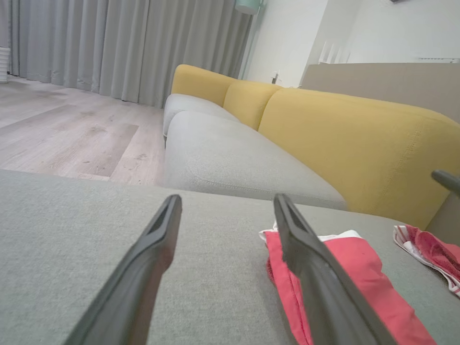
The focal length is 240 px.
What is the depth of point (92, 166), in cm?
122.1
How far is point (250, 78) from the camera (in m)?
2.955
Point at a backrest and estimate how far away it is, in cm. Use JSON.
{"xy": [373, 144], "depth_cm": 76.7}
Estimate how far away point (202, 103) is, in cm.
207.6
